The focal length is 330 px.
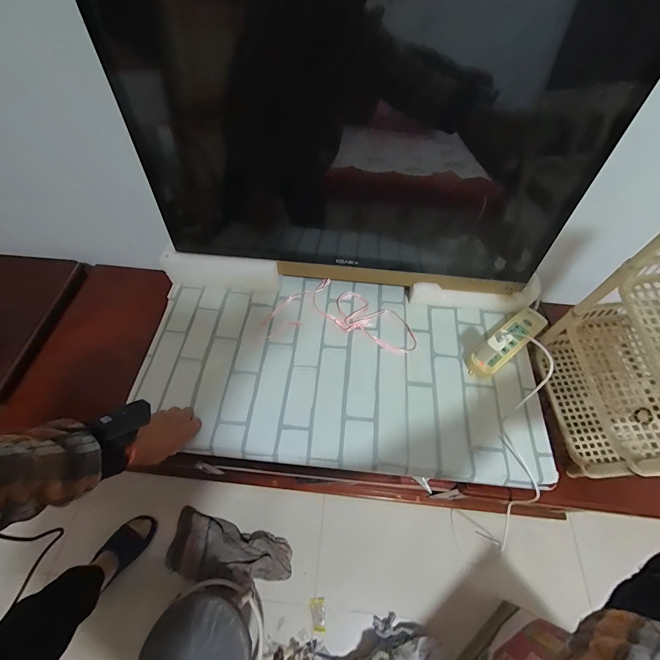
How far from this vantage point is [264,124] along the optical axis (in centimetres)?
129.8

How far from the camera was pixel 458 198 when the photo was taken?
6.561ft

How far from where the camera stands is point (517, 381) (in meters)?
0.606

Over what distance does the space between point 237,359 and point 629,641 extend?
593mm

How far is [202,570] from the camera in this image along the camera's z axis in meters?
0.948

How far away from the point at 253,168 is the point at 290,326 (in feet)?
3.922

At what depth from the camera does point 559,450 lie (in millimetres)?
666

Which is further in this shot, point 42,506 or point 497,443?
point 497,443

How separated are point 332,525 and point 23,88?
1.171m

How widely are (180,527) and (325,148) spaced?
1600 mm

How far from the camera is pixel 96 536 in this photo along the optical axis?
0.946 metres

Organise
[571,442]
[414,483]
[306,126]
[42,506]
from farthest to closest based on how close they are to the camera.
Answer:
1. [306,126]
2. [414,483]
3. [571,442]
4. [42,506]

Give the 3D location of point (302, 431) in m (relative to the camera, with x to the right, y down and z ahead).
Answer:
(-0.049, 0.180, 0.578)

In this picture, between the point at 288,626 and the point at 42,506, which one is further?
the point at 288,626

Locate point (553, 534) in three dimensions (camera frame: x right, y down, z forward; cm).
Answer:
(62.2, 56.9, 91.1)

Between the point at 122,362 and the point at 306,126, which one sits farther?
the point at 306,126

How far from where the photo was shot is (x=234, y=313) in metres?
0.695

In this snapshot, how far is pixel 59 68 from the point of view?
0.465 metres

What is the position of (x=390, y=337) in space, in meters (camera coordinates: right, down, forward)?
(0.124, 0.016, 0.670)

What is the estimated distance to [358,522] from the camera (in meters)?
1.003

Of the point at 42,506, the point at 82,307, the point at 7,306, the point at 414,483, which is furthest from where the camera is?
the point at 7,306

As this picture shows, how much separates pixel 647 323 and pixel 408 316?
36.4 cm

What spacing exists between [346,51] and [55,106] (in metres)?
0.817
